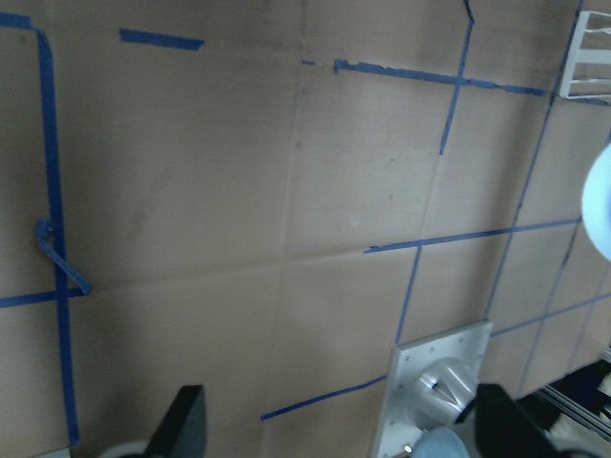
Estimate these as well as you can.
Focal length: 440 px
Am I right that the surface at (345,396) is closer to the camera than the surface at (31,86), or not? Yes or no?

no

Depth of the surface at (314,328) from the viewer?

~62.5 centimeters

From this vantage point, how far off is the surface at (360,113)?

~53.3 centimeters

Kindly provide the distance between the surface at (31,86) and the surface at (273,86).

~21.7 centimeters

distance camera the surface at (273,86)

~46.1 centimeters

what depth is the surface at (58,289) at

~41.8 centimeters

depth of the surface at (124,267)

~44.6 centimeters

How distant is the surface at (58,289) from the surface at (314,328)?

~33.2 centimeters

